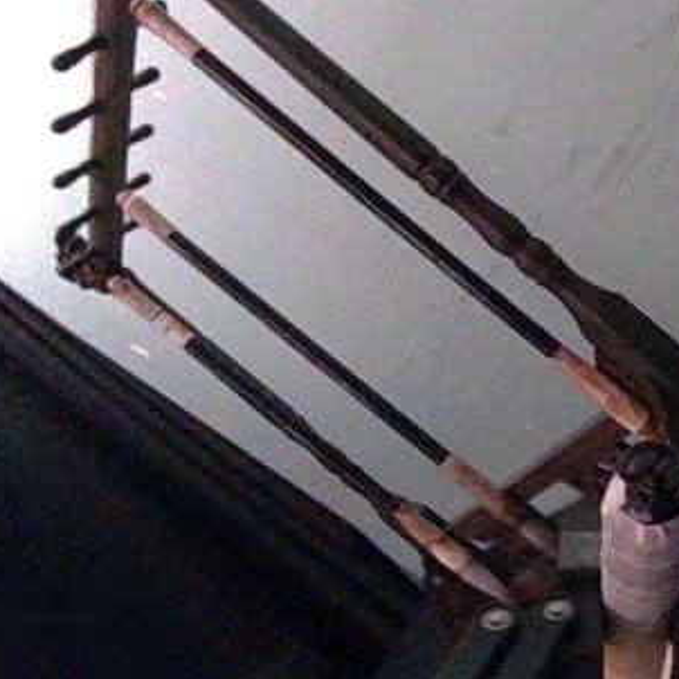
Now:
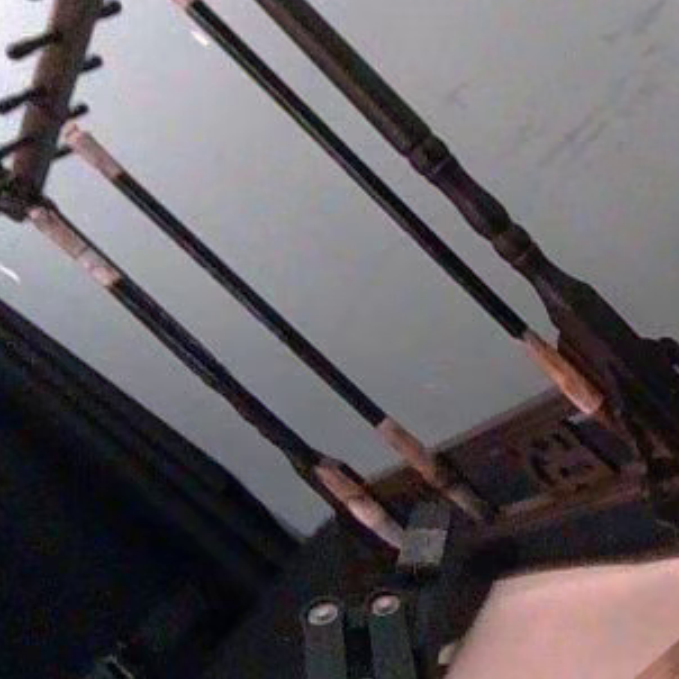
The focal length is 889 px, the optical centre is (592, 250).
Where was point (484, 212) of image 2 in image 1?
[500, 229]
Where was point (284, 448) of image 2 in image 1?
[365, 495]
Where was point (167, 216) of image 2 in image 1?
[220, 271]
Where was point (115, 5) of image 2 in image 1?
[153, 73]
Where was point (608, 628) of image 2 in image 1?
out of view
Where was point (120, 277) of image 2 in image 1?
[193, 336]
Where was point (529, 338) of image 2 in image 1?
[563, 356]
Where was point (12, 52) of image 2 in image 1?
[57, 126]
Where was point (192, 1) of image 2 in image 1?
[196, 51]
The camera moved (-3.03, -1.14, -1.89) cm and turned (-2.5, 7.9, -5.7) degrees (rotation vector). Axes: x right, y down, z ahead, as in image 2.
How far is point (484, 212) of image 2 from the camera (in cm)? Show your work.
Same point in image 1: (500, 229)
Lens distortion: small
Corrected for the turn = (500, 229) rotated by (2.5, -7.9, 5.7) degrees = (378, 174)
Disparity in x = 378 − 484 = -106 px
Pixels from centre = 378 − 592 = -214 px
Depth = (focal length × move right − pixels from centre × move ahead) ÷ disparity = (889 × (-3.03) − (-214) × (-1.89)) ÷ (-106) = (-2693.67 − 404.46) ÷ (-106) = -3098.13 ÷ (-106) = 29.2 cm
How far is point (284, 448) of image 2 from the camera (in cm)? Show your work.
Same point in image 1: (365, 495)
Lens distortion: small
Corrected for the turn = (365, 495) rotated by (2.5, -7.9, 5.7) degrees = (210, 434)
Disparity in x = 210 − 284 = -74 px
Pixels from centre = 210 − 592 = -382 px
Depth = (focal length × move right − pixels from centre × move ahead) ÷ disparity = (889 × (-3.03) − (-382) × (-1.89)) ÷ (-74) = (-2693.67 − 721.98) ÷ (-74) = -3415.65 ÷ (-74) = 46.2 cm
